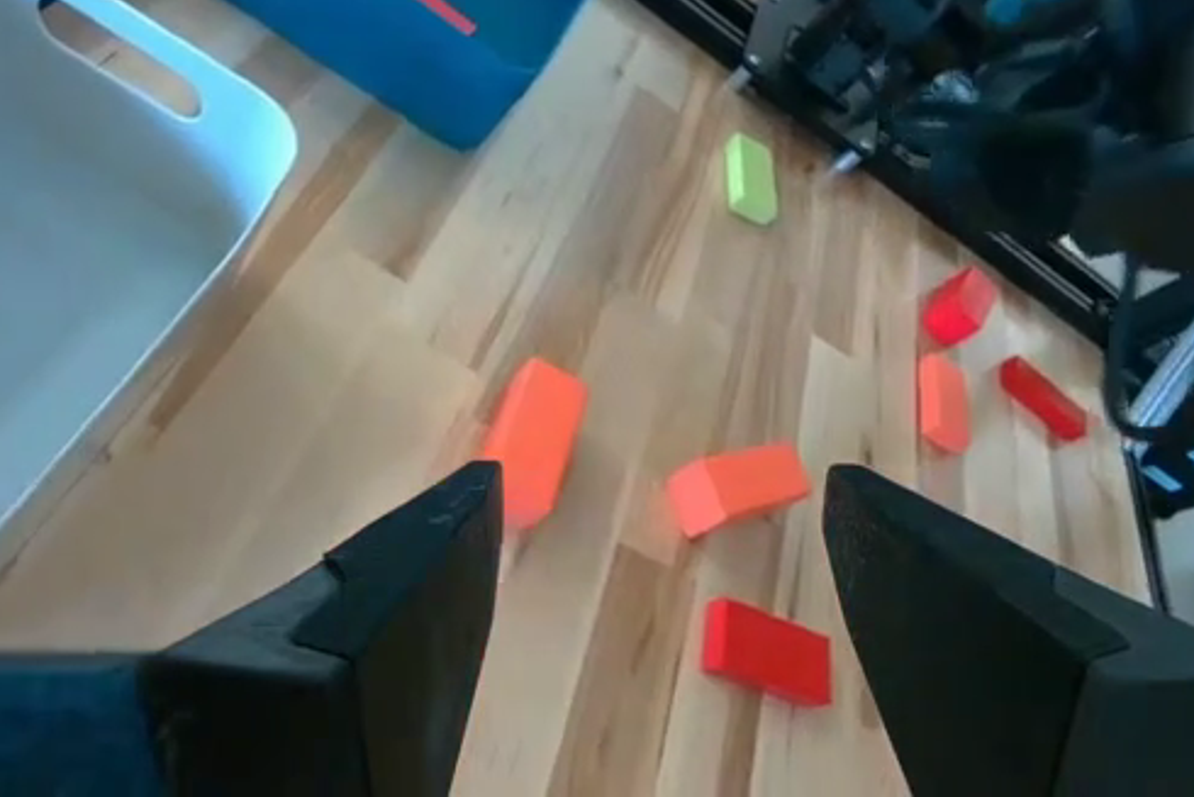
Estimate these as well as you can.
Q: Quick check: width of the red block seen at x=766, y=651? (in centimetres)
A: About 3.1 centimetres.
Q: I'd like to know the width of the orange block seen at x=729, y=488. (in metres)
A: About 0.029 metres.
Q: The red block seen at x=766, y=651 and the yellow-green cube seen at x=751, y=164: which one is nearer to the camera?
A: The red block.
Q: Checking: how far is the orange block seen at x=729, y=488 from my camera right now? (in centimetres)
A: About 35.6 centimetres.
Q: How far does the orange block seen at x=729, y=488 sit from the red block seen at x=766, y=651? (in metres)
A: About 0.072 metres.
